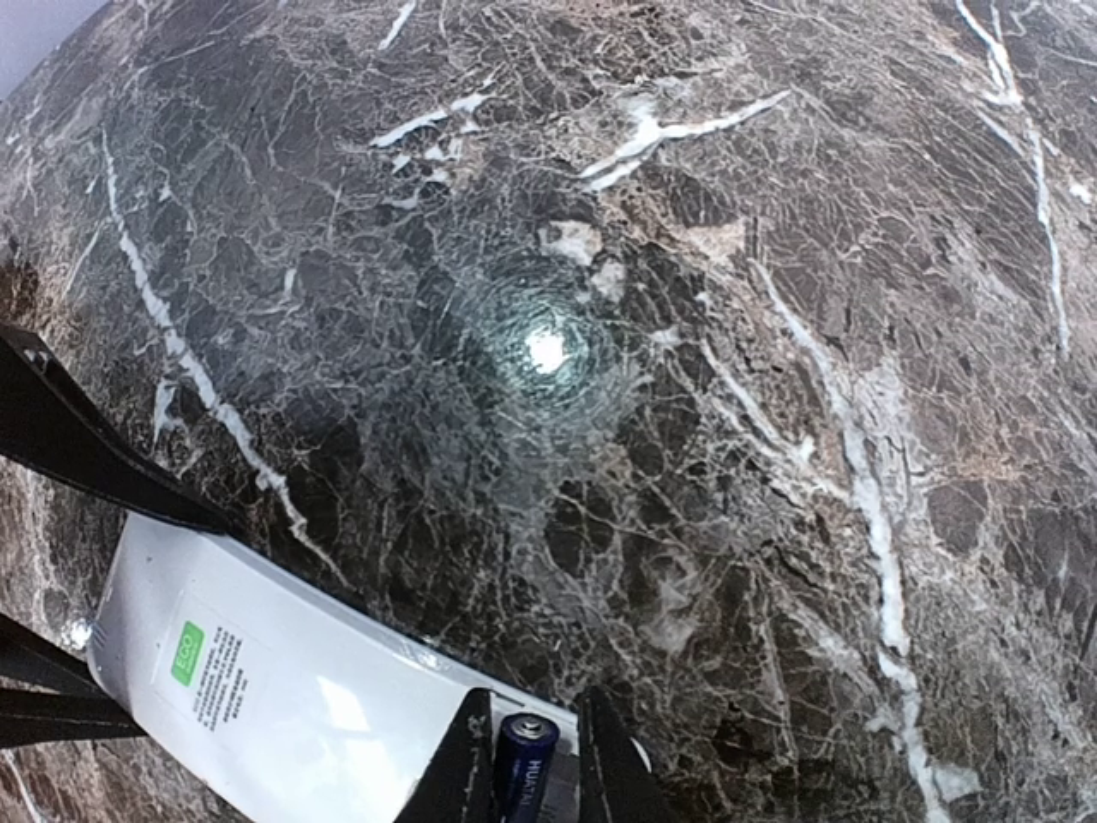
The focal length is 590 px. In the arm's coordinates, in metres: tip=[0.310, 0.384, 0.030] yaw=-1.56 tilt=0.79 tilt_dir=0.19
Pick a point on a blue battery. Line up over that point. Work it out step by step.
Blue battery: at (523, 750)
Where the gripper would land: (551, 695)
Error right in the image ≈ 0.002 m
Error up in the image ≈ -0.004 m
Image right, in the arm's axes = (cos(yaw), sin(yaw)) = (cos(-1.56), sin(-1.56)) = (0.011, -1.000)
Image up, in the arm's axes = (-sin(yaw), cos(yaw)) = (1.000, 0.011)
Move = error right · image right + error up · image up = 0.002 · (0.011, -1.000) + (-0.004) · (1.000, 0.011) = (-0.004, -0.002) m
Target = tip + move = (0.310, 0.384) + (-0.004, -0.002) = (0.306, 0.382) m
Length of the move = √((-0.004)² + (-0.002)²) = 0.004 m
Lined up already (within 0.02 m)? 0.004 < 0.02, so yes
